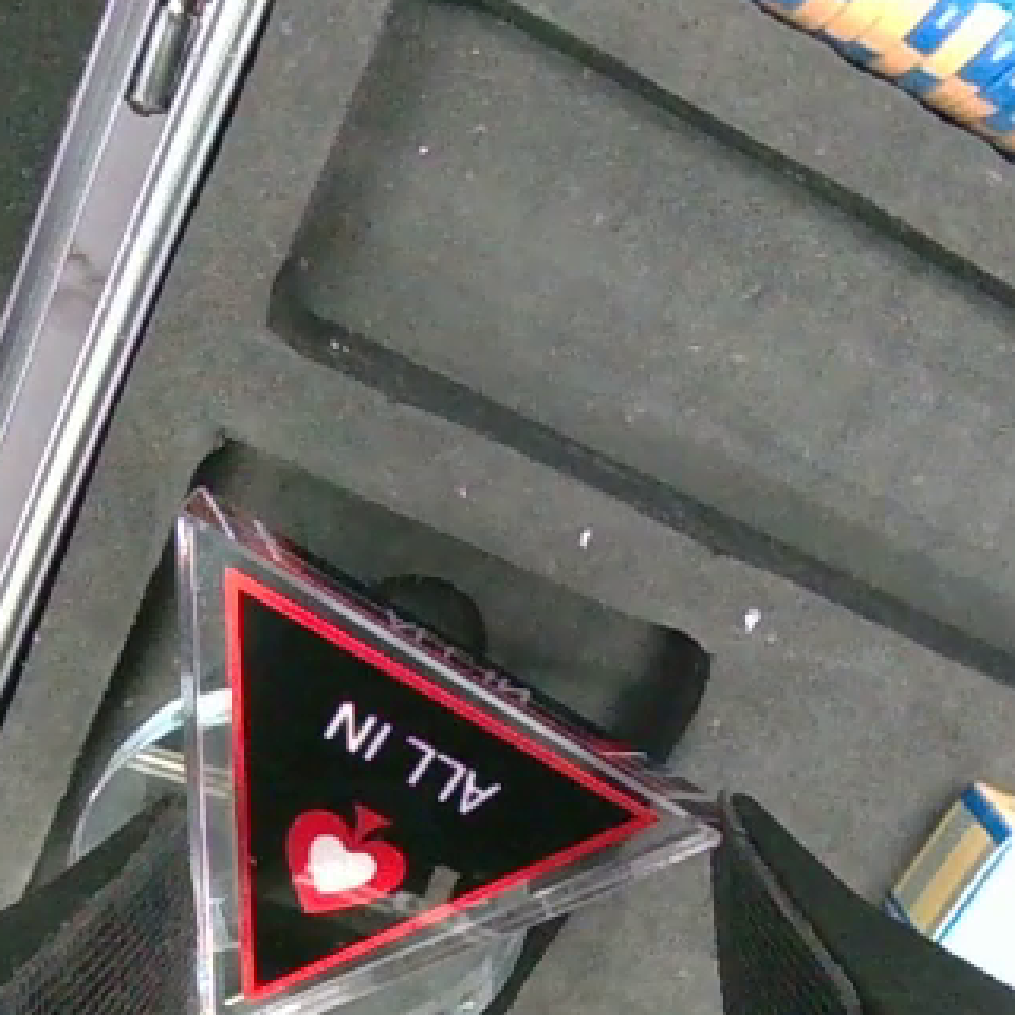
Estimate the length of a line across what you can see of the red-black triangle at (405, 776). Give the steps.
True span ≈ 3.9 cm
Edge pixels: (232, 784), (583, 768)
Apparent span = √((583 - 232)² + (784 - 768)²) = 351 px
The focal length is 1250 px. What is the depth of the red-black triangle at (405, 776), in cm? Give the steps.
Depth = focal length · true span / apparent span = 1250 · 3.9 / 351 = 13.9 cm
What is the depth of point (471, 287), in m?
0.154
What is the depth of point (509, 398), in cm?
16.0
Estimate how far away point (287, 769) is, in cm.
13.8
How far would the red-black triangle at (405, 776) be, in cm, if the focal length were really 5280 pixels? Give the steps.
Depth = focal length · true span / apparent span = 5280 · 3.9 / 351 = 58.7 cm
